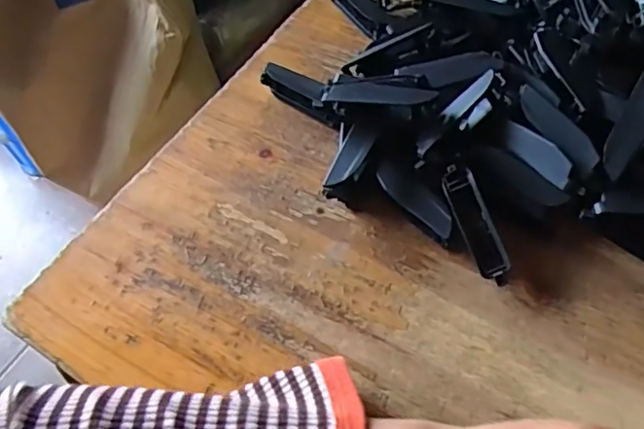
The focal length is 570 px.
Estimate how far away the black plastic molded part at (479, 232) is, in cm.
32.3
